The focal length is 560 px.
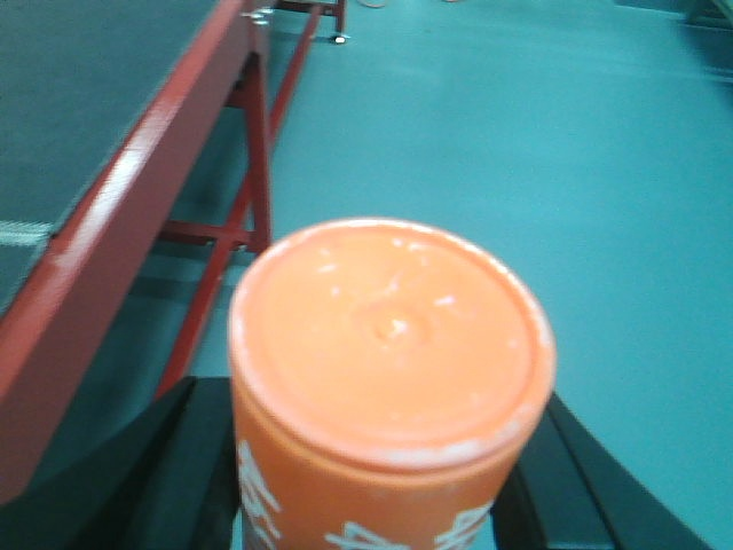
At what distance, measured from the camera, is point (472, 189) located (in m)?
1.845

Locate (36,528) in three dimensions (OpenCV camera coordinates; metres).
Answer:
(-0.041, 0.036, 0.074)

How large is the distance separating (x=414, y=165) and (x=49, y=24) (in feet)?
4.281

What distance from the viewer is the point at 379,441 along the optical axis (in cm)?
7.9

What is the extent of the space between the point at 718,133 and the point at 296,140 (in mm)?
1585

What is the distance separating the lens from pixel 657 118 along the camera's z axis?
2.196m

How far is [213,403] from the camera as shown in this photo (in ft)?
0.361

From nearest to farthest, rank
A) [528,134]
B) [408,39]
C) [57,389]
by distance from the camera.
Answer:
[57,389] < [528,134] < [408,39]

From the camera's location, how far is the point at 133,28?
30.96 inches

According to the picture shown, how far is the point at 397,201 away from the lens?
1.791m

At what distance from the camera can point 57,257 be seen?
47.8 centimetres

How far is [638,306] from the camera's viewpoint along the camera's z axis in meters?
1.533

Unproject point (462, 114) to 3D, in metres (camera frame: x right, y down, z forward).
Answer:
(0.414, -0.517, 2.155)

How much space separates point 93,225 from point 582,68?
2.406m

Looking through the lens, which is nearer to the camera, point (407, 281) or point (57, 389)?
point (407, 281)

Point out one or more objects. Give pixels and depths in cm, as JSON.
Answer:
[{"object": "orange canister", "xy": [389, 339], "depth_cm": 9.2}]

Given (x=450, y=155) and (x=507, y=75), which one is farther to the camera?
(x=507, y=75)

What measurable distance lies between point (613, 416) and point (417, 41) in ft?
6.048
